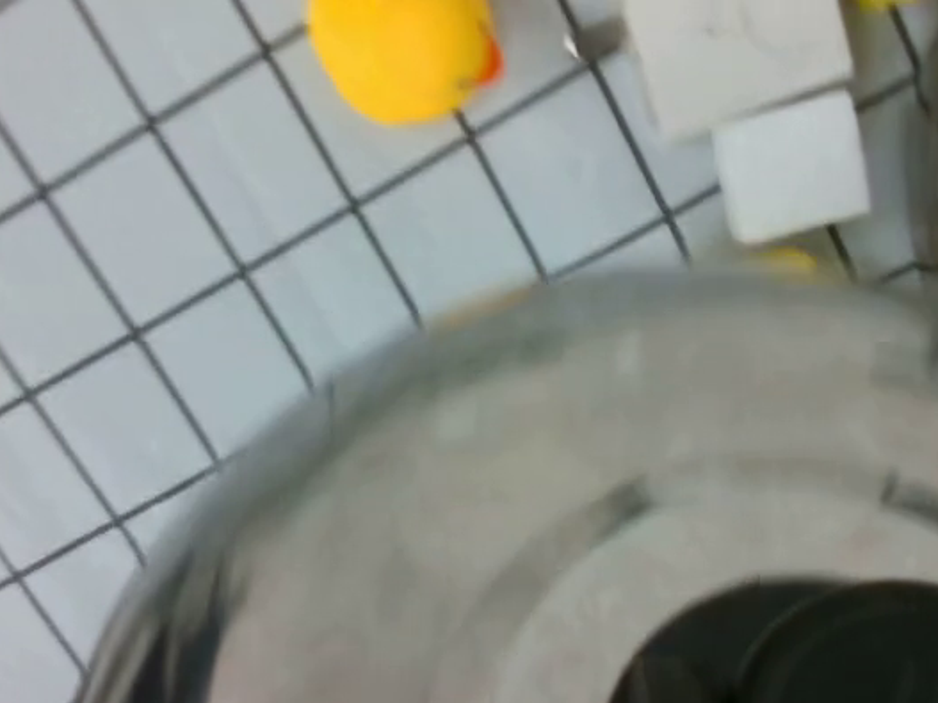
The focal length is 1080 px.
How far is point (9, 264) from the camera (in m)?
0.34
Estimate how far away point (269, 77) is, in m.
0.32
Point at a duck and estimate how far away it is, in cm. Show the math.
Location: (397, 54)
Endpoints: (319, 62), (502, 62)
Apparent size = 502 − 319 = 183 px
Real size ≈ 5.1 cm
Distance = focal length × real size / apparent size = 1080 × 5.1 / 183 = 30.1 cm
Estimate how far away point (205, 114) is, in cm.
32.7
